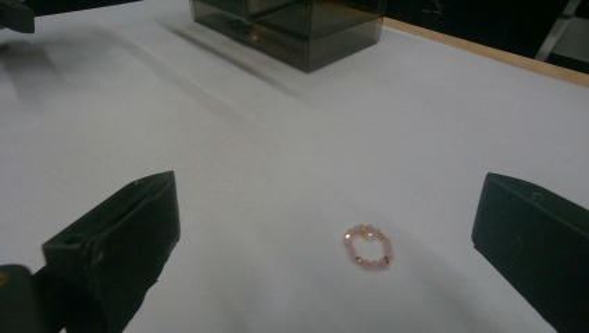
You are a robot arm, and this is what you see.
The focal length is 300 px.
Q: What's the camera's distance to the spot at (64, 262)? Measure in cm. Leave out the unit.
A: 5.5
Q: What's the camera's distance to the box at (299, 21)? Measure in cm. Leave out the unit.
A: 29.2
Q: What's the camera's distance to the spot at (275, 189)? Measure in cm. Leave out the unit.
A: 19.9
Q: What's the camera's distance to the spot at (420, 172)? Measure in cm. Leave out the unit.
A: 21.2
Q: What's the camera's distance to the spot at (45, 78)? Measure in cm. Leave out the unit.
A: 30.6
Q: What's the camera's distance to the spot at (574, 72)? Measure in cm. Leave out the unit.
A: 34.7
